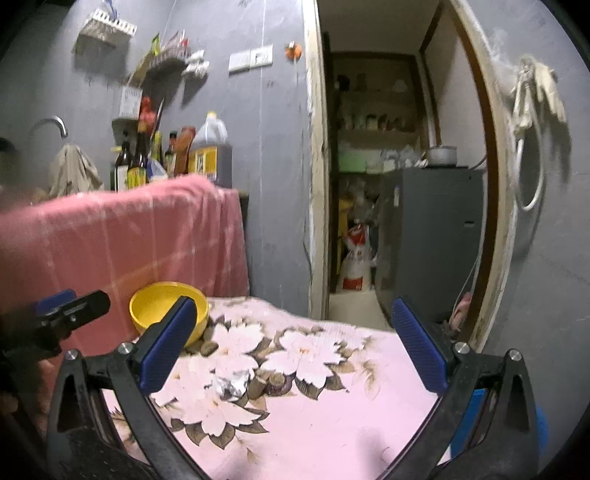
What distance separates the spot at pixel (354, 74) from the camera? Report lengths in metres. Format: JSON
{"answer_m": 1.642}

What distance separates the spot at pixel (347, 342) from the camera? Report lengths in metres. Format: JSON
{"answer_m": 0.304}

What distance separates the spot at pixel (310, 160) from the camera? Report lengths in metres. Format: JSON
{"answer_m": 0.671}

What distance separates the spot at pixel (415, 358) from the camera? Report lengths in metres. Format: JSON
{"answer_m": 0.076}

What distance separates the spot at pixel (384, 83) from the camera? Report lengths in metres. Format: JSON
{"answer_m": 1.590}

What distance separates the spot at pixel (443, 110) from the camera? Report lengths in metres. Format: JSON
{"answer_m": 1.215}

